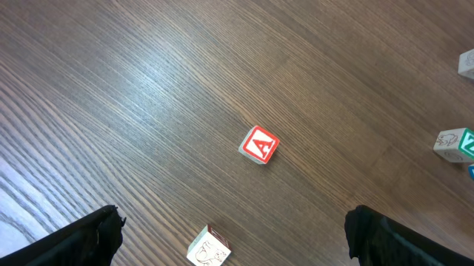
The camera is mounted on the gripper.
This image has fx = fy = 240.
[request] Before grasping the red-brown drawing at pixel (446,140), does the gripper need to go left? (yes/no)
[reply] no
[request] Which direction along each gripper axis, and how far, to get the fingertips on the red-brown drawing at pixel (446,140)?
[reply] 9.9in to the right, 2.4in down, 7.3in forward
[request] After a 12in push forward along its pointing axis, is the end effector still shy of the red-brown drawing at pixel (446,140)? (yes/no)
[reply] no
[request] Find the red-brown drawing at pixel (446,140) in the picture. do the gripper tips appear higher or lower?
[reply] lower
